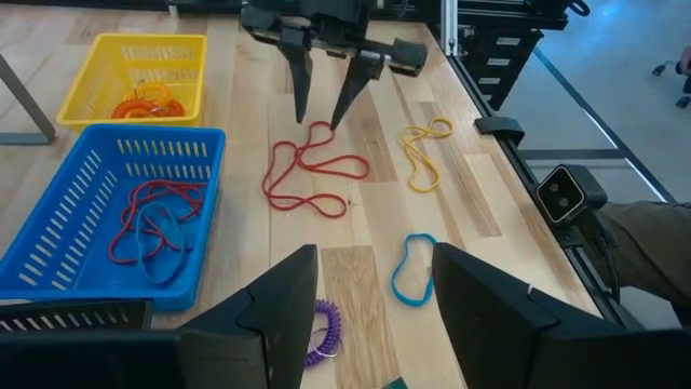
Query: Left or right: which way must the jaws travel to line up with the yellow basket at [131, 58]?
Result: left
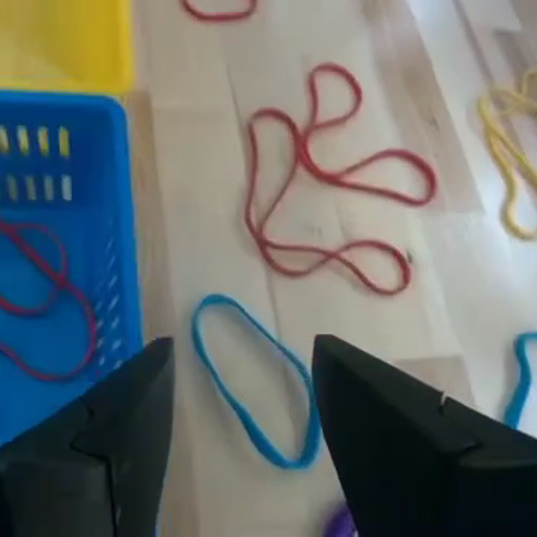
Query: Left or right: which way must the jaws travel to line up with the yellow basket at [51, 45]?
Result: left
